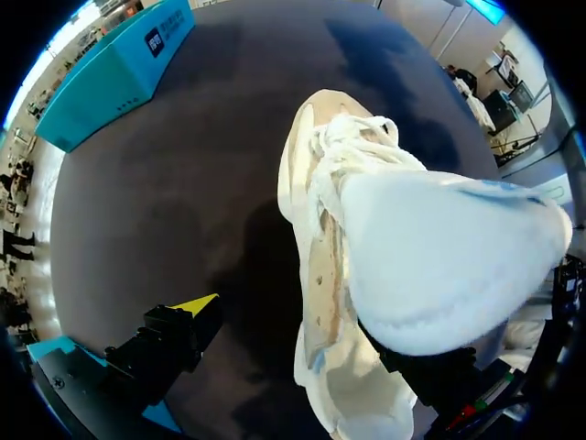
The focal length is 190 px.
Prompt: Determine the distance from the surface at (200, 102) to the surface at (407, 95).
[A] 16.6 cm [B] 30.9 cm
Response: [B]

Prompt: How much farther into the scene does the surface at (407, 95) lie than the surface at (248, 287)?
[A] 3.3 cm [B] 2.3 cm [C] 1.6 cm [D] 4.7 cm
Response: [D]

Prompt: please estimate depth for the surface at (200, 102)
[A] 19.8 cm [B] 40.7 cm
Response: [A]

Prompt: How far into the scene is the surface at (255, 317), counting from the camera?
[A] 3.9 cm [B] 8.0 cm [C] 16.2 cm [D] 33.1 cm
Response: [C]

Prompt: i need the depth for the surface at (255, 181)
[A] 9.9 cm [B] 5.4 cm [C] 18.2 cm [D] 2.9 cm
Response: [C]

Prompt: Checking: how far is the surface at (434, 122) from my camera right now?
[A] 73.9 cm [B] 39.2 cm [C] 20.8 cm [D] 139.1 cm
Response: [C]

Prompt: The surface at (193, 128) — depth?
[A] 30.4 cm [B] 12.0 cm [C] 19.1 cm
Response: [C]

